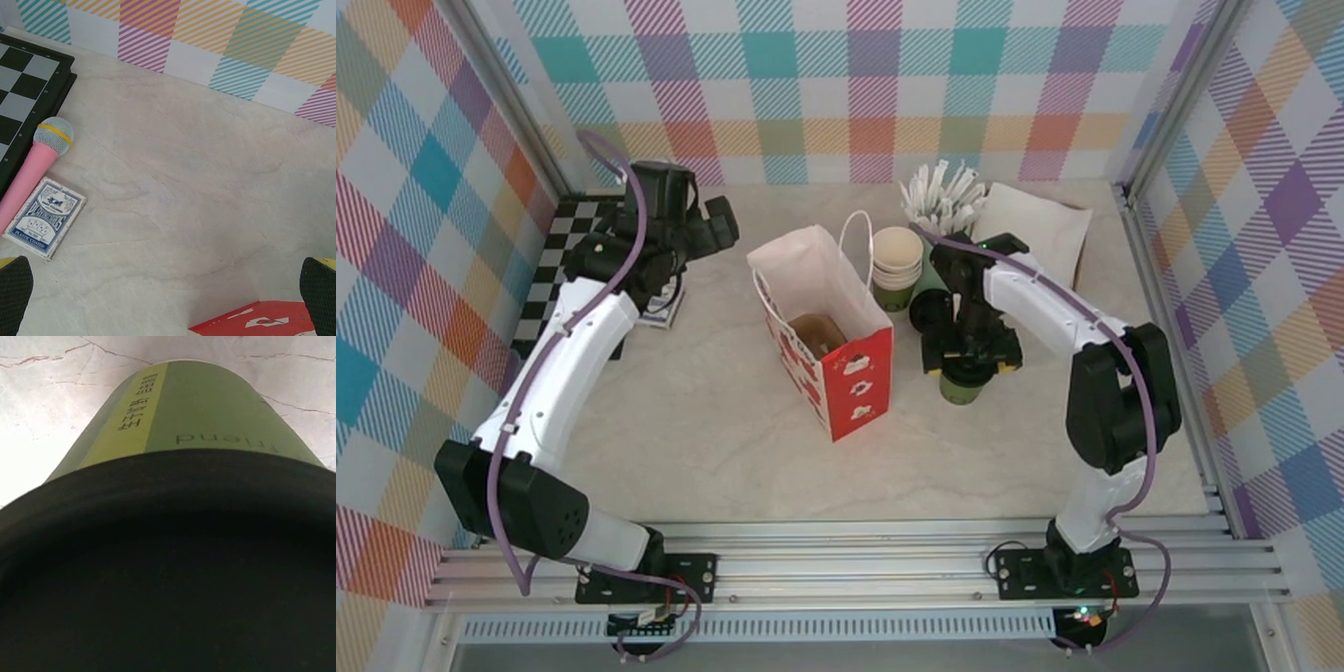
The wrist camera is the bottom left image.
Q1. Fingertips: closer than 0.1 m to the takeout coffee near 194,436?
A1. Yes

